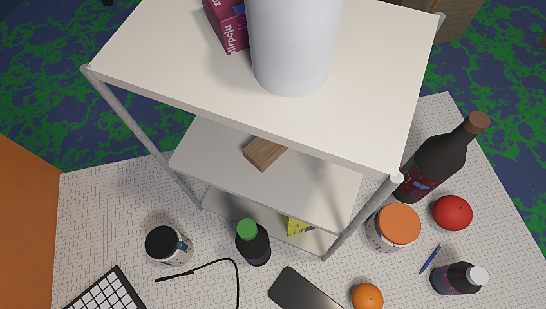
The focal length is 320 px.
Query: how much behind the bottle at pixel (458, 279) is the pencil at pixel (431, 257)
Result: roughly 4.2 inches
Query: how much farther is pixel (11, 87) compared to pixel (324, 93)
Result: roughly 68.0 inches
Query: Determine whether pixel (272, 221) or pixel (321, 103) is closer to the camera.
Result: pixel (321, 103)
